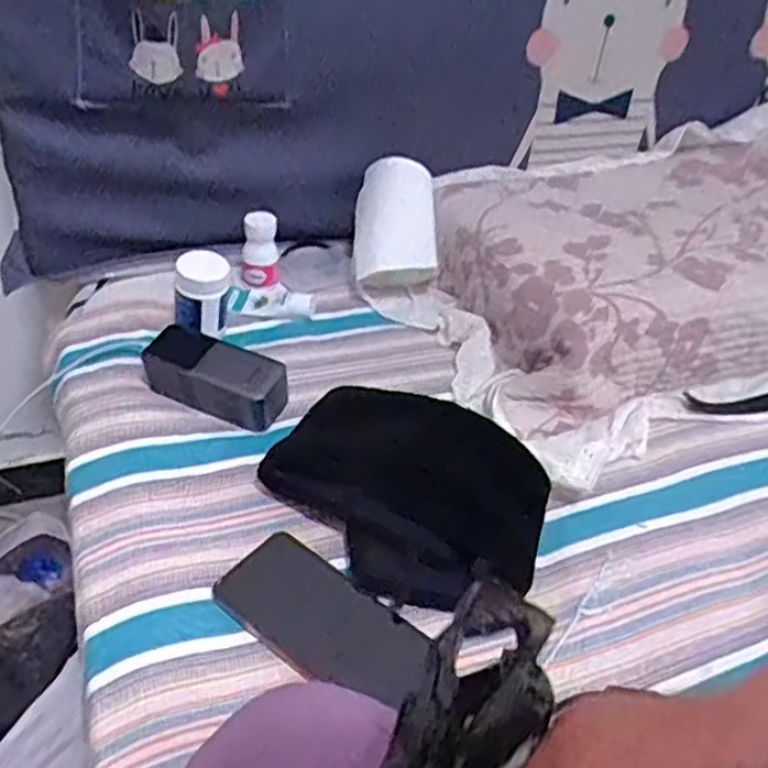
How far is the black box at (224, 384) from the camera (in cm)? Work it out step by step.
Edges: (144, 351), (286, 405)
Actual size ~ 14.6 cm
Size in the image = sqrt((286 - 144)**2 + (405 - 351)**2) = 152 px
Focal length ~ 770 px
Depth = focal length * actual size / size in the image = 770 * 14.6 / 152 = 74.0 cm
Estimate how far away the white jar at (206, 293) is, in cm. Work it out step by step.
Edges: (203, 249), (203, 334)
Actual size ~ 8.7 cm
Size in the image = 334 - 249 = 85 px
Depth = focal length * actual size / size in the image = 770 * 8.7 / 85 = 78.8 cm
